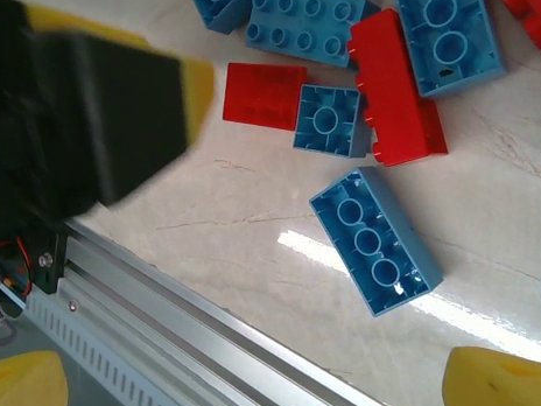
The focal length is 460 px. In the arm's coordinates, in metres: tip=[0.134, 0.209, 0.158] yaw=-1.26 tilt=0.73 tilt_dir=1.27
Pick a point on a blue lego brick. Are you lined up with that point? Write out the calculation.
Blue lego brick: pixel (392, 267)
Where the gripper would land if it went straight down: (434, 261)
Error right in the image ≈ -0.019 m
Error up in the image ≈ -0.006 m
Image right, in the arm's axes = (cos(yaw), sin(yaw)) = (cos(-1.26), sin(-1.26)) = (0.306, -0.952)
Image up, in the arm's axes = (-sin(yaw), cos(yaw)) = (0.952, 0.306)
Move = error right × image right + error up × image up = -0.019 × (0.306, -0.952) + (-0.006) × (0.952, 0.306) = (-0.012, 0.016) m
New position = tip + move = (0.134, 0.209) + (-0.012, 0.016) = (0.122, 0.225) m
Distance to move = √((-0.012)² + 0.016²) = 0.02000 m
Lined up (within 0.02 m)? 0.02000 ≥ 0.02, so no
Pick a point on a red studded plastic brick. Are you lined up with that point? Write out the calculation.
Red studded plastic brick: pixel (405, 119)
Where the gripper would land if it went straight down: (434, 261)
Error right in the image ≈ -0.007 m
Error up in the image ≈ 0.061 m
Image right, in the arm's axes = (cos(yaw), sin(yaw)) = (cos(-1.26), sin(-1.26)) = (0.306, -0.952)
Image up, in the arm's axes = (-sin(yaw), cos(yaw)) = (0.952, 0.306)
Move = error right × image right + error up × image up = -0.007 × (0.306, -0.952) + 0.061 × (0.952, 0.306) = (0.056, 0.025) m
New position = tip + move = (0.134, 0.209) + (0.056, 0.025) = (0.190, 0.234) m
Distance to move = √(0.056² + 0.025²) = 0.061 m
Lined up (within 0.02 m)? 0.061 ≥ 0.02, so no
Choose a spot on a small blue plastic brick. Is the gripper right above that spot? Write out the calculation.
Small blue plastic brick: pixel (301, 23)
Where the gripper would land if it went straight down: (434, 261)
Error right in the image ≈ -0.062 m
Error up in the image ≈ 0.113 m
Image right, in the arm's axes = (cos(yaw), sin(yaw)) = (cos(-1.26), sin(-1.26)) = (0.306, -0.952)
Image up, in the arm's axes = (-sin(yaw), cos(yaw)) = (0.952, 0.306)
Move = error right × image right + error up × image up = -0.062 × (0.306, -0.952) + 0.113 × (0.952, 0.306) = (0.089, 0.094) m
New position = tip + move = (0.134, 0.209) + (0.089, 0.094) = (0.223, 0.303) m
Distance to move = √(0.089² + 0.094²) = 0.129 m
Lined up (within 0.02 m)? 0.129 ≥ 0.02, so no
